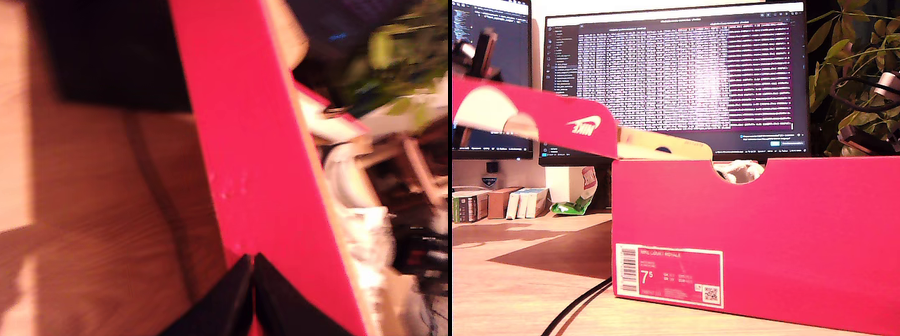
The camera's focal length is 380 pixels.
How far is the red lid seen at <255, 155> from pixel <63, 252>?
approx 18.7 cm
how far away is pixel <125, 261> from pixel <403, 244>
About 36.9 cm.
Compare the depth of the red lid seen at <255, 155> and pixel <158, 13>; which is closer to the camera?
The red lid seen at <255, 155> is closest.
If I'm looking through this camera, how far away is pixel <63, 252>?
Pixel <63, 252> sits about 26.5 cm away.
